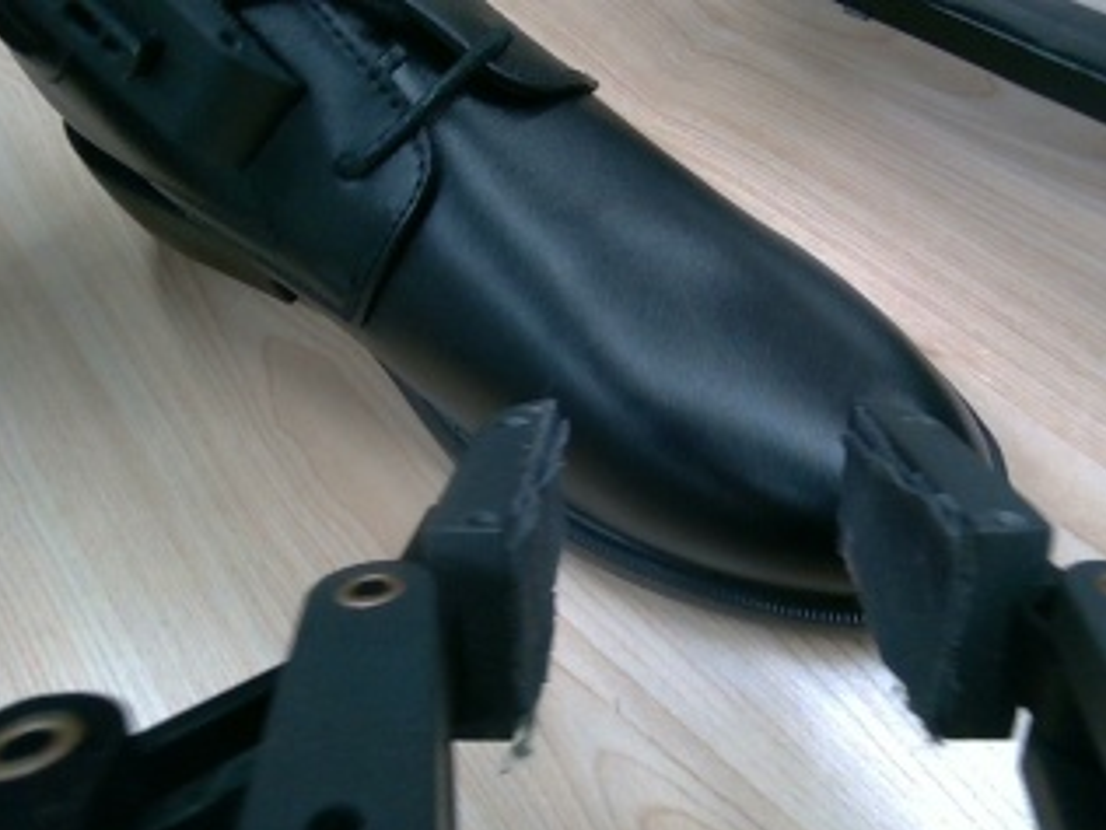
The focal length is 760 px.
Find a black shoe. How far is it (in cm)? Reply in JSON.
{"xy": [358, 148], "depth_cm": 16.3}
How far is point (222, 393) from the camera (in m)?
0.226
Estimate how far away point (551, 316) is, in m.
0.159
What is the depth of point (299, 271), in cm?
17.5
